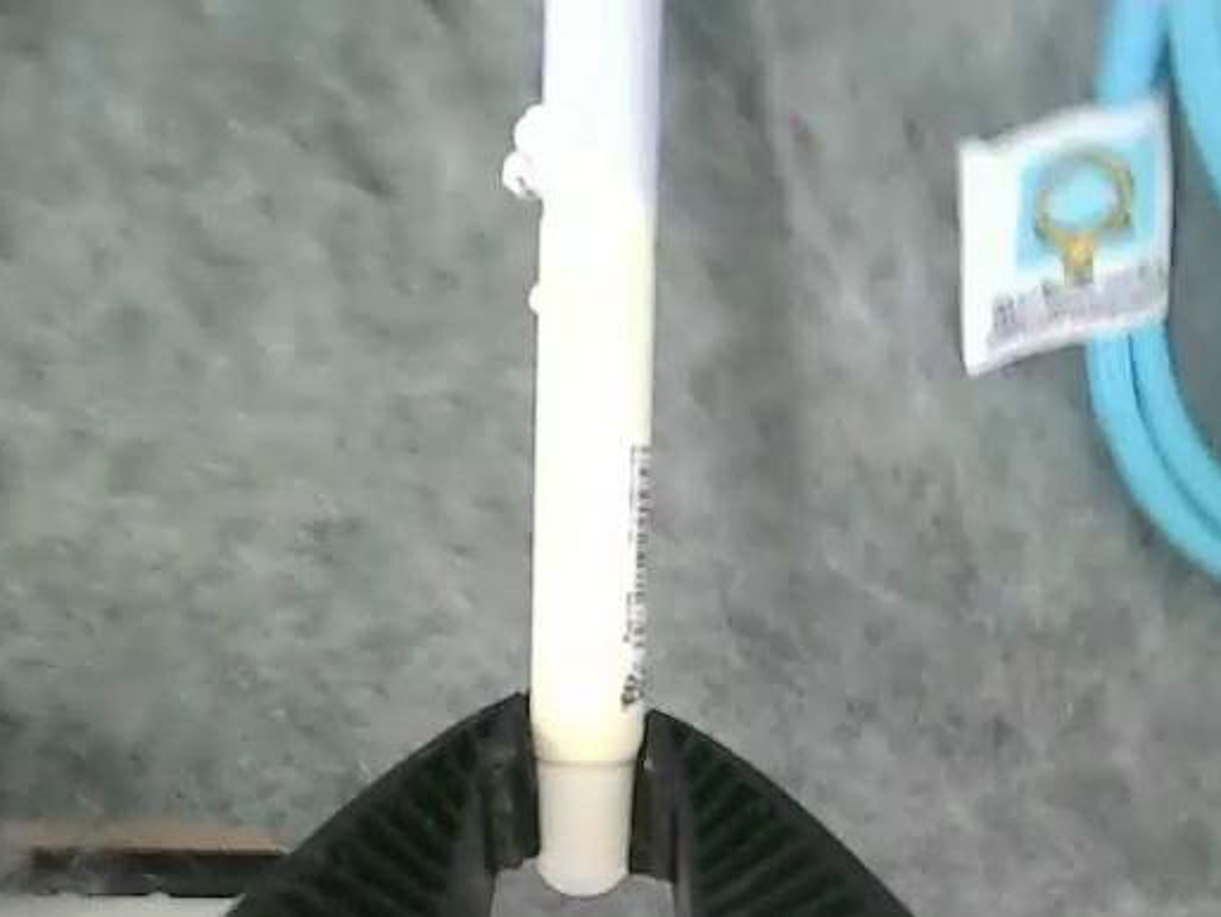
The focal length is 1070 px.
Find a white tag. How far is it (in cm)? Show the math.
Position in the image: (1067, 200)
Opposite edges: (1064, 112), (1069, 342)
Span in pixels = √((1069 - 1064)² + (342 - 112)²) = 230 px
Real span ≈ 3.0 cm
Depth = focal length × real span / span in pixels = 1070 × 3.0 / 230 = 14.0 cm
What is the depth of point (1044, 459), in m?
0.161
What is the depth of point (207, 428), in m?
0.159
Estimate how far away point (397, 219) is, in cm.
14.6
